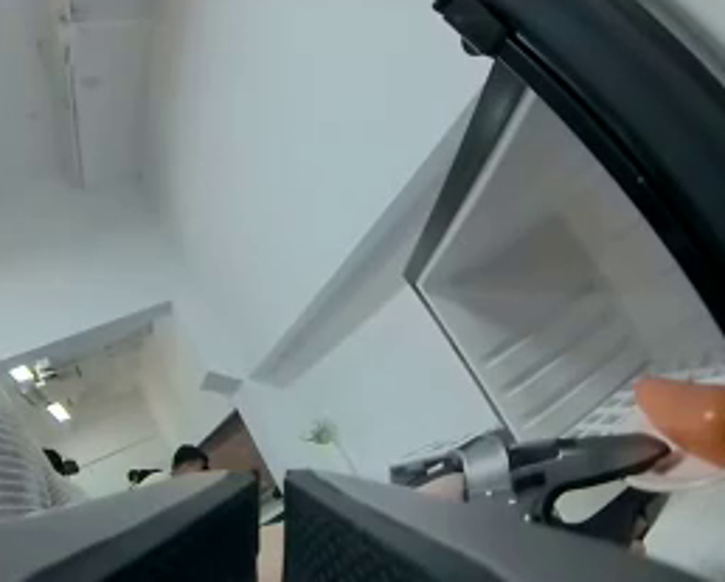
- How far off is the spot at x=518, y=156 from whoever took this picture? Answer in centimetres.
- 24.6 centimetres
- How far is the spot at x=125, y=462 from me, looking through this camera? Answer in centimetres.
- 352.7 centimetres
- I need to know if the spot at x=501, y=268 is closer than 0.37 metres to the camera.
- no
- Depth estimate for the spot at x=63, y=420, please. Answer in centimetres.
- 336.7 centimetres
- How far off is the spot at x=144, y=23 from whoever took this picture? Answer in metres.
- 1.656 metres
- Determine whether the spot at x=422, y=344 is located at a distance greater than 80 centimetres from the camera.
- yes
